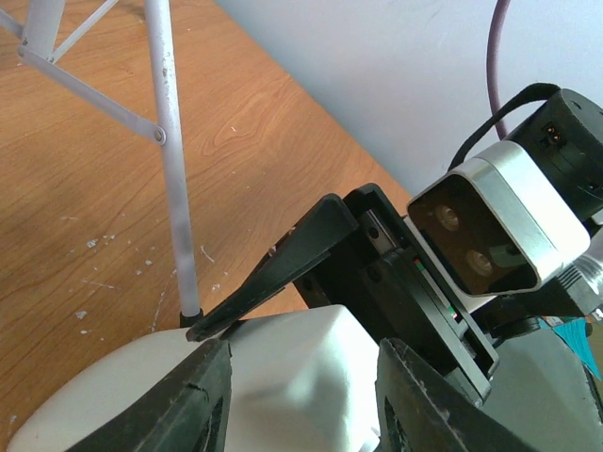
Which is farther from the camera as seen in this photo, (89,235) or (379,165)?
(379,165)

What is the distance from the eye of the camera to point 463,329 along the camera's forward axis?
157mm

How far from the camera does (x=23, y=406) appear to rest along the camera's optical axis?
20.6 cm

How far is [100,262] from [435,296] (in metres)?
0.238

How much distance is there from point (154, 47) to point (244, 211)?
217 mm

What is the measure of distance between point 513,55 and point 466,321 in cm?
56.3

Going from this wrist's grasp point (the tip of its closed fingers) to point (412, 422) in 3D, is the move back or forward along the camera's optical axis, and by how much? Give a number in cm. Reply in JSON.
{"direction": "back", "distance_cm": 2.6}

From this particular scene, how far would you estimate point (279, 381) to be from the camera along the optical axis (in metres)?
0.097

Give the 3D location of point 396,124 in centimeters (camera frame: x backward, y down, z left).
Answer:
(-68.2, -19.0, -18.1)

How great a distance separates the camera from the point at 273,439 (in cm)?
9.5

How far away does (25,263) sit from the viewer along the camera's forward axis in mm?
243

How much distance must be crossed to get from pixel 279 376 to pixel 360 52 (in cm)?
64.4

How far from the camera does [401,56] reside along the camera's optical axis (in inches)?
24.36

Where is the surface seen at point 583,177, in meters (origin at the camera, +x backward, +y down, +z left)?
(-0.166, -0.023, -0.130)

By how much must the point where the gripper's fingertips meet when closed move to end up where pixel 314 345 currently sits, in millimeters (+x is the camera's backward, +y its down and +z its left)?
(-9, -1, -3)

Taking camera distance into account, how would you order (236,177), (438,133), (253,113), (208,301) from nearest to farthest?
(208,301)
(236,177)
(253,113)
(438,133)

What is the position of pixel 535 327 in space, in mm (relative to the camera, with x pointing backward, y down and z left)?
(-407, 112, -265)

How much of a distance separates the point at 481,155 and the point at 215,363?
0.093 metres

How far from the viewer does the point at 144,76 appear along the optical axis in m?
0.410

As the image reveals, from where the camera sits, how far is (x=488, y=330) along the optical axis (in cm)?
44.3

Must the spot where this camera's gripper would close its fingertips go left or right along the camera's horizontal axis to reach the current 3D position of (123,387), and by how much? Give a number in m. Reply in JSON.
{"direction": "left", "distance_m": 0.070}

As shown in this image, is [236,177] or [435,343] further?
[236,177]

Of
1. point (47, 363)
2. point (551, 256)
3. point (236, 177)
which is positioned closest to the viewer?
point (551, 256)

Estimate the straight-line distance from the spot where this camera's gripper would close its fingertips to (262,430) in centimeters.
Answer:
2.2

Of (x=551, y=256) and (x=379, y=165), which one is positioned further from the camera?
(x=379, y=165)

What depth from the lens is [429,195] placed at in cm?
12.3

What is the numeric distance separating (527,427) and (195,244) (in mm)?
551
